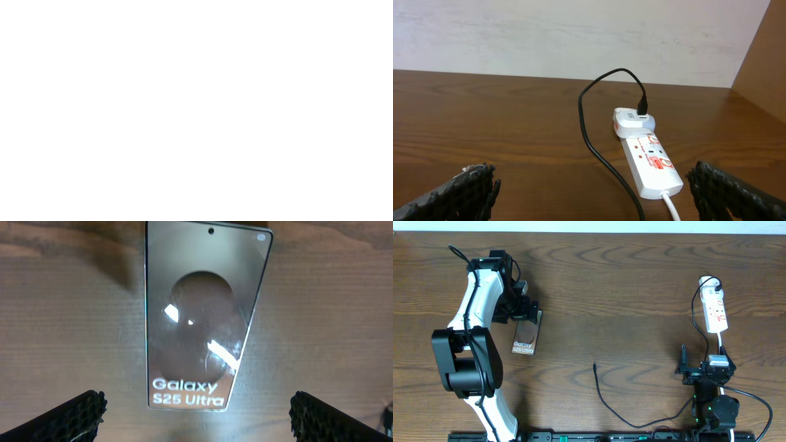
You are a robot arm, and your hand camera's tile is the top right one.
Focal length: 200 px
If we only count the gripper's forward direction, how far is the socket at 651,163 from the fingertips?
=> approx. 168mm
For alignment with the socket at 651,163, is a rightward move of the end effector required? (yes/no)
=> yes
